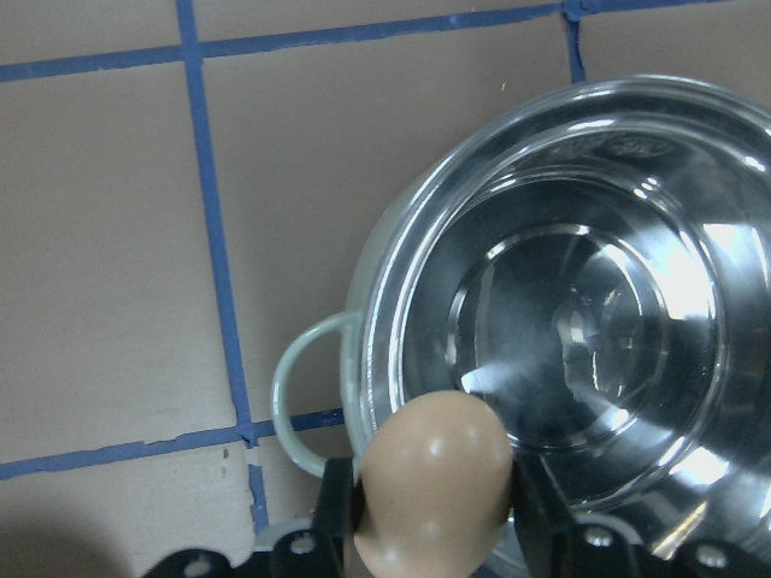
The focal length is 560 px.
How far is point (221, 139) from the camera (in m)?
0.346
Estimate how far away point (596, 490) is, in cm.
32.1
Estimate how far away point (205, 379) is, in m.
0.350
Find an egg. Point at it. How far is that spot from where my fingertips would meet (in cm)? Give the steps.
Where the fingertips would meet: pixel (432, 491), depth ≈ 16.0 cm
Egg: pixel (435, 472), depth ≈ 14.1 cm
Ahead = object depth − fingertip depth = 14.1 − 16.0 = -1.9 cm
Right of the fingertips ≈ -0.1 cm
Down from the fingertips ≈ -1.2 cm
Distance = √(ahead² + right² + down²) = √((-1.9)² + (-0.1)² + (-1.2)²) = 2.2 cm
